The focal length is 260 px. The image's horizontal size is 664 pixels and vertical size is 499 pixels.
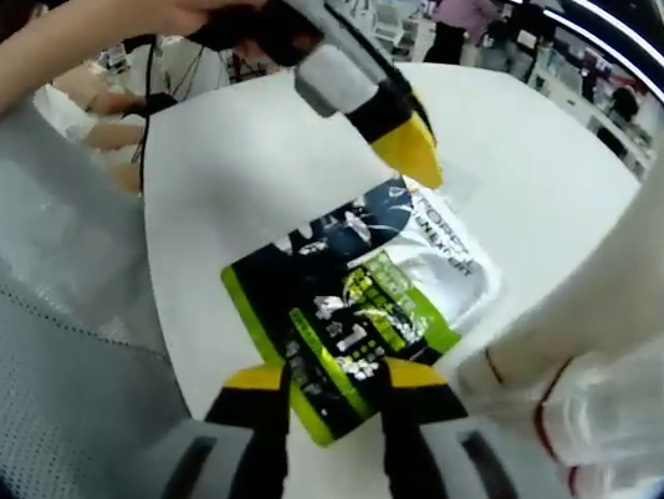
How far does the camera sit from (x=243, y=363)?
12.1 cm

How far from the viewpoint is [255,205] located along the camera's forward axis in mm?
185

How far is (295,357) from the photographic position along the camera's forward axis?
0.403 ft

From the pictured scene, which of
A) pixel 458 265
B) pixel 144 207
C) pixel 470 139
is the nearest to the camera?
pixel 458 265

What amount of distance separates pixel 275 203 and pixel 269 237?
3.1cm

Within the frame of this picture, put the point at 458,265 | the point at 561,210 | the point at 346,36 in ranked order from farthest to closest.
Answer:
the point at 561,210 > the point at 458,265 > the point at 346,36

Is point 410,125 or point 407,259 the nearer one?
point 410,125

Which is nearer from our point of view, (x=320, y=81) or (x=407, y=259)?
(x=320, y=81)

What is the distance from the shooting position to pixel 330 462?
0.308 ft

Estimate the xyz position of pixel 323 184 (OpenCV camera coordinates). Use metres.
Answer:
(-0.006, -0.050, 0.200)

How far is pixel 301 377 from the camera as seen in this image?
11.7 centimetres

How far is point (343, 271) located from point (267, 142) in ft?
0.521

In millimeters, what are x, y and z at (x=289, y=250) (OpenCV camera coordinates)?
(-26, 1, 160)

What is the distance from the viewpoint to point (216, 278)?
0.149 m

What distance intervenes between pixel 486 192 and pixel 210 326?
0.803 feet

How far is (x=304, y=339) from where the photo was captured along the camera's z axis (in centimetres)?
12.9

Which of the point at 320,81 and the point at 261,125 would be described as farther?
the point at 261,125

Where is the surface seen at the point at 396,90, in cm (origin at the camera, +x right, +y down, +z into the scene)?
(2.9, -7.4, 10.2)

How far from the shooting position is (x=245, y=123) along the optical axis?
0.258 meters

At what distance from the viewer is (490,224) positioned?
184 mm

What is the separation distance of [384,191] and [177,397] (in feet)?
0.651

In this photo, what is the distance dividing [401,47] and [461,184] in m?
3.234

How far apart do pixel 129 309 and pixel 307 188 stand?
0.158 meters
